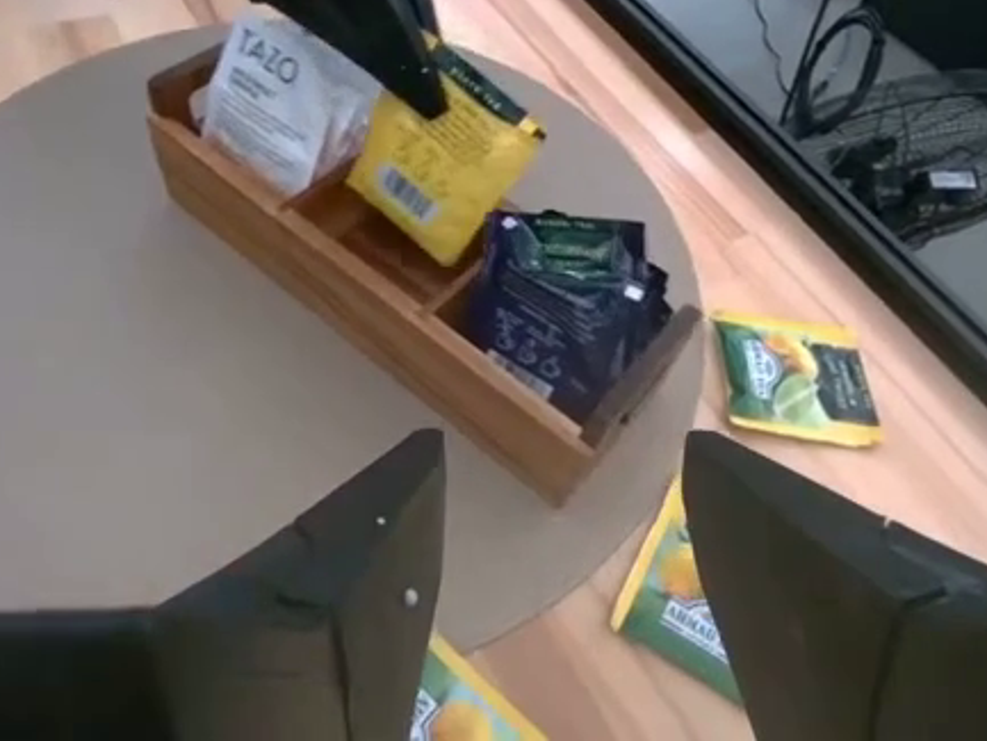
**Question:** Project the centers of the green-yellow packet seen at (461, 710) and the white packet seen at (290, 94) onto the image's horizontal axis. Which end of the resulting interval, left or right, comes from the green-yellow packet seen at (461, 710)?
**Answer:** right

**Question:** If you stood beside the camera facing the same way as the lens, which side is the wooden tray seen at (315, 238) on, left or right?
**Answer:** left

